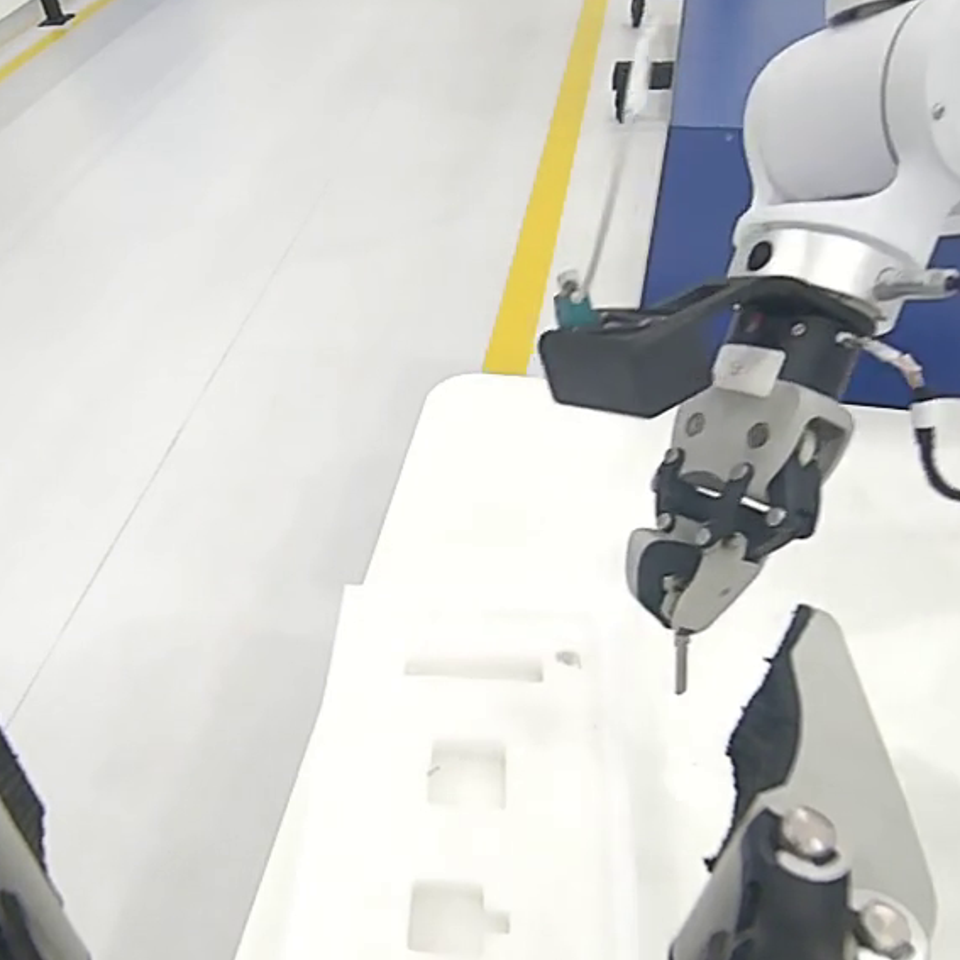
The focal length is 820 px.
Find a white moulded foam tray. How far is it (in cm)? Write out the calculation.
Position in the image: (466, 864)
Opposite edges: (305, 807), (632, 849)
Apparent size = √((632 - 305)² + (849 - 807)²) = 330 px
Physical size ≈ 20.0 cm
Depth = focal length × physical size / apparent size = 820 × 20.0 / 330 = 49.7 cm
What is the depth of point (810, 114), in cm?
34.1
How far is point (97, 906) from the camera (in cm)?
110.3
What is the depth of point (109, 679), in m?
1.343
